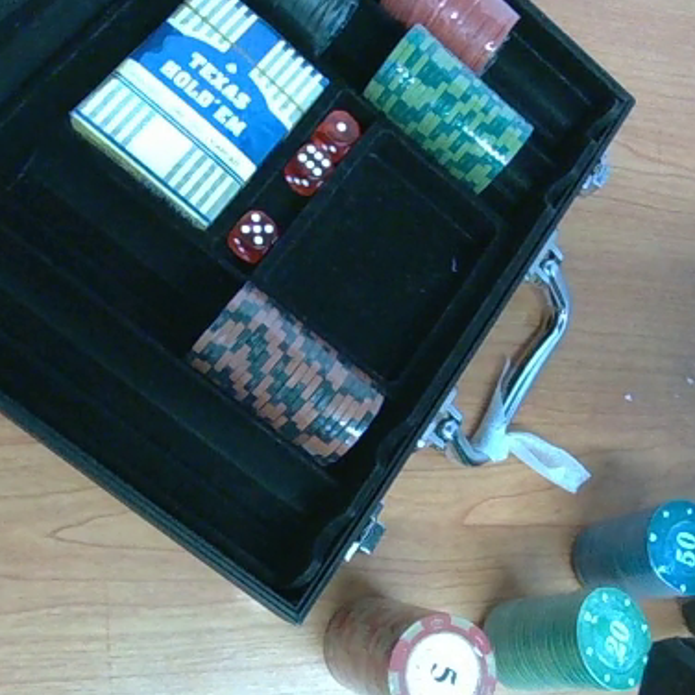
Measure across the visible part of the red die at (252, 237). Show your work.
Physical size ≈ 2.0 cm
Opposite edges: (236, 254), (271, 219)
Size in pixels = sqrt((271 - 236)^2 + (254 - 219)^2) = 49 px
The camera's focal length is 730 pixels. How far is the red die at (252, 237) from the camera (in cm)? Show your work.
Depth = focal length * physical size / size in pixels = 730 * 2.0 / 49 = 29.8 cm
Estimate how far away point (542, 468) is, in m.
0.320
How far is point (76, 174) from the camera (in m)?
0.286
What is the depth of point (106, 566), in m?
0.282
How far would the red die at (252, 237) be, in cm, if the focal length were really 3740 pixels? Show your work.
Depth = focal length * physical size / size in pixels = 3740 * 2.0 / 49 = 152.7 cm
